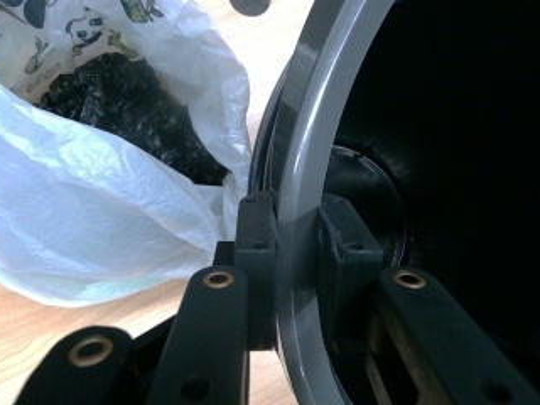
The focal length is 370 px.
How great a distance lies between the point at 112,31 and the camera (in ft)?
0.952

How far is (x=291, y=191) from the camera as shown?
0.088m

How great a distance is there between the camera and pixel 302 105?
8.4cm

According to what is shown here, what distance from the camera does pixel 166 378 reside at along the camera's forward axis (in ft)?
0.165

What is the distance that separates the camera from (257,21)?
1.388ft

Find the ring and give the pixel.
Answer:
(302, 169)

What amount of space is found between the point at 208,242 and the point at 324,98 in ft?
0.531

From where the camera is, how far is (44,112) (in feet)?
0.571

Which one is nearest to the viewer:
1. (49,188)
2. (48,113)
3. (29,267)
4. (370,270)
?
(370,270)

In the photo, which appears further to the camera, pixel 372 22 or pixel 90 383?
pixel 372 22

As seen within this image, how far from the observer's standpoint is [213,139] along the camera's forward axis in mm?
239

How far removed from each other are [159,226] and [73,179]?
0.070 meters

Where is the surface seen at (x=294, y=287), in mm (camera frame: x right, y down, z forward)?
(6, 21, 92)

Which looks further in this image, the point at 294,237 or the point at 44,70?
the point at 44,70

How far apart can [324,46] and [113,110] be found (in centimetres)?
27.3

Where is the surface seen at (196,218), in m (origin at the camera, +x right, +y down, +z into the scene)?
(-0.044, 0.010, 0.220)

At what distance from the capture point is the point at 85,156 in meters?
0.184

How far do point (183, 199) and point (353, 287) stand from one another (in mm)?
153
